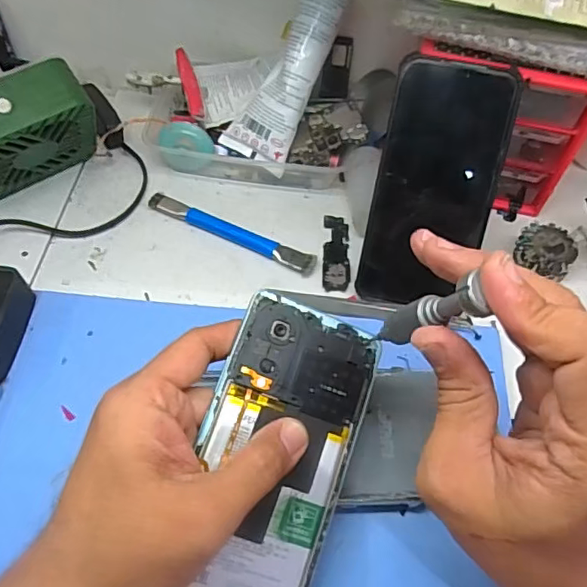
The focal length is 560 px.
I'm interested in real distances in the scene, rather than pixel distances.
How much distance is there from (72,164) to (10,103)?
93mm

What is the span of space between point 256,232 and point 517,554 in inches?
11.43

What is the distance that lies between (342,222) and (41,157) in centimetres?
22.9

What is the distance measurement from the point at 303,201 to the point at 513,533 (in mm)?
306

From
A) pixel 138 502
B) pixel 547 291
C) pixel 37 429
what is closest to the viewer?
pixel 547 291

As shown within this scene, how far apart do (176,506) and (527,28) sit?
33.5 centimetres

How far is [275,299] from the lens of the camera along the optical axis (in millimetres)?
287

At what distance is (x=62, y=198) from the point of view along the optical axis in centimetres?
44.2

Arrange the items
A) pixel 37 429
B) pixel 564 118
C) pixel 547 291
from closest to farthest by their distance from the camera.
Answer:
pixel 547 291, pixel 37 429, pixel 564 118

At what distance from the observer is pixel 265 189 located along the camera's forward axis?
0.46 m

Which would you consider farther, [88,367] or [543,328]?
[88,367]

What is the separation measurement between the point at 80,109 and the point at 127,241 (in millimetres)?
98

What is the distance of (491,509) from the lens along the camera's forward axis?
20.0cm

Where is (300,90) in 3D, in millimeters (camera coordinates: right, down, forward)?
(5, -152, 415)

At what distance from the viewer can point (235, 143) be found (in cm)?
44.3

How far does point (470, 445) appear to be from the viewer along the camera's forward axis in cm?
21.4

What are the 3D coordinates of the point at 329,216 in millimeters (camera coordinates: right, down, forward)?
(28, -60, 439)

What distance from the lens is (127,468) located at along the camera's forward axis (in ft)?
0.75

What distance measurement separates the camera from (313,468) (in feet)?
0.90

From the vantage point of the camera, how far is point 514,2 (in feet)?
1.05

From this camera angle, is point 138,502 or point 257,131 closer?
point 138,502

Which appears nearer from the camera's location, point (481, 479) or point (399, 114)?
point (481, 479)

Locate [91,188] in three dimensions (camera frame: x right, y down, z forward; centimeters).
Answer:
(-16.1, -8.4, 44.8)
